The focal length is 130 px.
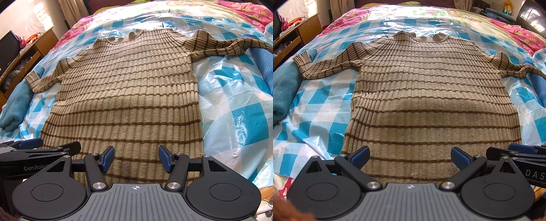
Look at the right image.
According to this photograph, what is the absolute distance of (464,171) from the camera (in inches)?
2.77

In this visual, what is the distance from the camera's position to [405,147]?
0.622ft

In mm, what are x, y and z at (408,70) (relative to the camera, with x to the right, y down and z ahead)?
(-4, -111, 278)

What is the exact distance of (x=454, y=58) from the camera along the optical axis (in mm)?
314

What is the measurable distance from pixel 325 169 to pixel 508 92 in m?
0.384

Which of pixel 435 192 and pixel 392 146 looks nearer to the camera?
pixel 435 192

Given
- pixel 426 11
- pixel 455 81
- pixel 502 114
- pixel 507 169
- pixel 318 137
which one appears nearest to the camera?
pixel 507 169

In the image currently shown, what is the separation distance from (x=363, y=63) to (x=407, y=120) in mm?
199

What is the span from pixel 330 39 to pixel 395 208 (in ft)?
2.303

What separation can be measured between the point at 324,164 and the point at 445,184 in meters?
0.081

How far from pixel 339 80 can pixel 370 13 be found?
73.1cm

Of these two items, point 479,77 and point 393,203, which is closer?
point 393,203

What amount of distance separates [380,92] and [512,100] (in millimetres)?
323

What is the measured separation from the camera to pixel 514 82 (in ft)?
0.894

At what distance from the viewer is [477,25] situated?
0.589 metres

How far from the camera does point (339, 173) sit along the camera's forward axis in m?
0.080

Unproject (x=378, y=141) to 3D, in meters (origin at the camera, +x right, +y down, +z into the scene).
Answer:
(-0.051, 0.036, 0.194)

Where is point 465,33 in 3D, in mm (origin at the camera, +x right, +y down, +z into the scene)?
(238, -373, 426)

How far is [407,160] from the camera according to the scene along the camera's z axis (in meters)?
0.180

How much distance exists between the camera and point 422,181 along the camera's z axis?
0.164 meters

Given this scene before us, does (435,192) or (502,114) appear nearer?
(435,192)

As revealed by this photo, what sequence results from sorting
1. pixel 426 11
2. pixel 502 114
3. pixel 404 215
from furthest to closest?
pixel 426 11
pixel 502 114
pixel 404 215

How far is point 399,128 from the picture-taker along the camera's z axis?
0.204 metres
